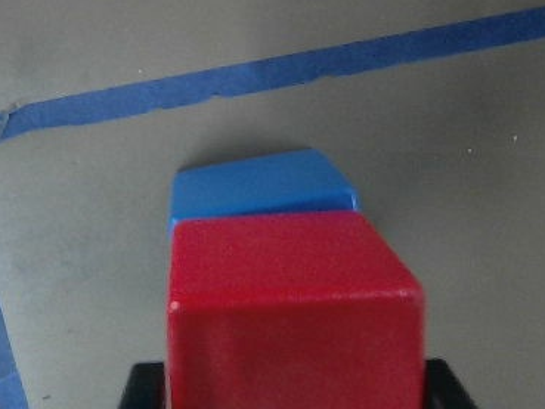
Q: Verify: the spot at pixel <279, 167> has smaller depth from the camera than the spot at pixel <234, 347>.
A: no
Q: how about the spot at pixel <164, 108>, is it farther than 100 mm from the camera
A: yes
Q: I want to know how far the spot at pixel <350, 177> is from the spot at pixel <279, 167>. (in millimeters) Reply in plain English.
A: In the real scene, the spot at pixel <350, 177> and the spot at pixel <279, 167> are separated by 31 mm, point to point.
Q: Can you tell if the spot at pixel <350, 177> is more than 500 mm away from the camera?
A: no
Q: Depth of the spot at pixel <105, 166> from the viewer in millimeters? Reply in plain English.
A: From the viewpoint of this photo, the spot at pixel <105, 166> is 215 mm away.
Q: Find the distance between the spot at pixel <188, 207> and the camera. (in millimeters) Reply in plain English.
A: The spot at pixel <188, 207> sits 182 mm from the camera.
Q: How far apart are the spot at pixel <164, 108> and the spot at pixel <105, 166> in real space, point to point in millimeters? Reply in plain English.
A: The straight-line distance between the spot at pixel <164, 108> and the spot at pixel <105, 166> is 27 mm.
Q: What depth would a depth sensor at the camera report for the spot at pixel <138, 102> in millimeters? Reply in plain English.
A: The camera sees the spot at pixel <138, 102> at a depth of 210 mm.
